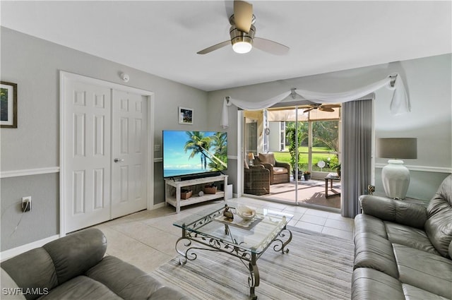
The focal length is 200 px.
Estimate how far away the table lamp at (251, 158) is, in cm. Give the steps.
Edges: (250, 152), (251, 165)
Physical size ~ 31.8 cm
Size in pixels = sqrt((251 - 250)**2 + (165 - 152)**2) = 13 px
Depth = focal length * physical size / size in pixels = 200 * 31.8 / 13 = 489.2 cm
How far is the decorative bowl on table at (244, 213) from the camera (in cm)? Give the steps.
Edges: (236, 208), (254, 217)
Physical size ~ 21.6 cm
Size in pixels = sqrt((254 - 236)**2 + (217 - 208)**2) = 20 px
Depth = focal length * physical size / size in pixels = 200 * 21.6 / 20 = 216.0 cm
